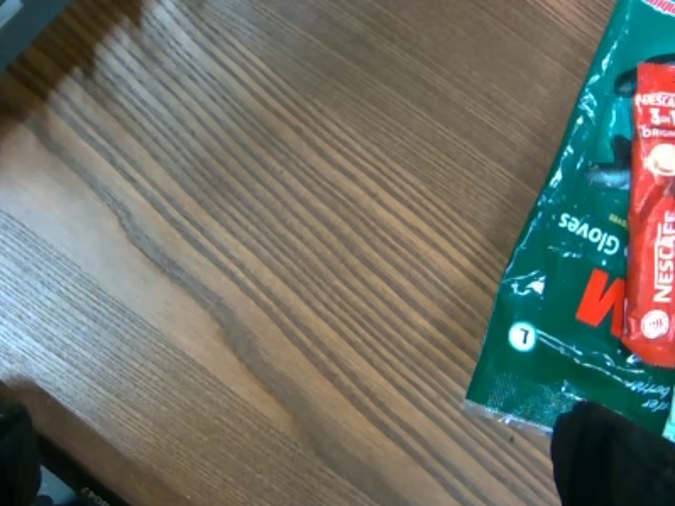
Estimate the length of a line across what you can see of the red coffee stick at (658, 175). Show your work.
True size: about 15.5 cm
Endpoints: (650, 364), (664, 65)
Size in pixels = sqrt((664 - 650)^2 + (364 - 65)^2) = 299 px
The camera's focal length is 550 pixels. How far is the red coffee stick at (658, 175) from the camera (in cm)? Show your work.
Depth = focal length * true size / size in pixels = 550 * 15.5 / 299 = 28.5 cm
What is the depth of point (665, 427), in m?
0.278
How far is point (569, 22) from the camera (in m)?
0.305
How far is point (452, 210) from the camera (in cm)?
30.0
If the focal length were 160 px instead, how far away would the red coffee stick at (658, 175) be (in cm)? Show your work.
Depth = focal length * true size / size in pixels = 160 * 15.5 / 299 = 8.3 cm
